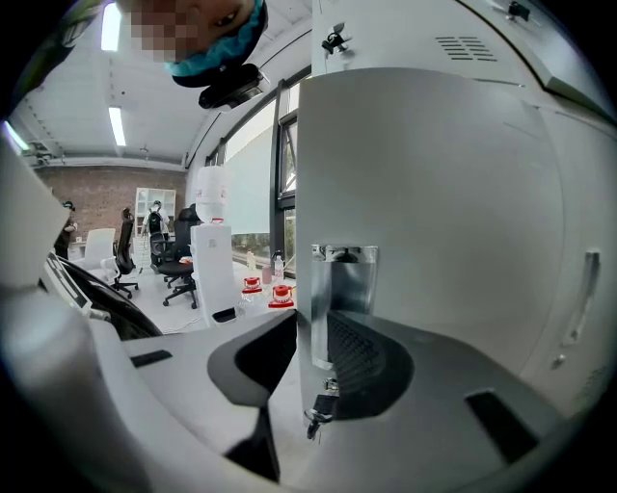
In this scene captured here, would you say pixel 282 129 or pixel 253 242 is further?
pixel 253 242

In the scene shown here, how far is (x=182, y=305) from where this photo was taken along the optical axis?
1.254 metres

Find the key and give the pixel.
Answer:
(318, 417)

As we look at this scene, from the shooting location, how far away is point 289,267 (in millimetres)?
1380

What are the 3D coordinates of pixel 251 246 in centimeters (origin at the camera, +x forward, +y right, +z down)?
(171.0, -74.0, 5.8)

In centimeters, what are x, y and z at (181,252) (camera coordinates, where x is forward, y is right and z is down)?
(163.1, -180.7, 14.7)

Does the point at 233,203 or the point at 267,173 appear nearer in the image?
the point at 267,173

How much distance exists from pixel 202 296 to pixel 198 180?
0.926 meters

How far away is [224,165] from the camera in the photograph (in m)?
2.263

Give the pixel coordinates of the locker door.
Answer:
[434, 212]

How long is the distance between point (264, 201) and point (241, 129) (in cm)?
161.4

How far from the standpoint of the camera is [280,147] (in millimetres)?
1247

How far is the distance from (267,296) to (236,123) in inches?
112.67

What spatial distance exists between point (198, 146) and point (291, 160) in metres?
2.915

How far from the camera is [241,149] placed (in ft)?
6.057

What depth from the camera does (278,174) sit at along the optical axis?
4.142ft

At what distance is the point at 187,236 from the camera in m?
1.650

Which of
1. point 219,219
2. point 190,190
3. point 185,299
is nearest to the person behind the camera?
point 219,219

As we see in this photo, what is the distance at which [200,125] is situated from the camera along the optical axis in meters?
2.030

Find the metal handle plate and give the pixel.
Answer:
[344, 289]
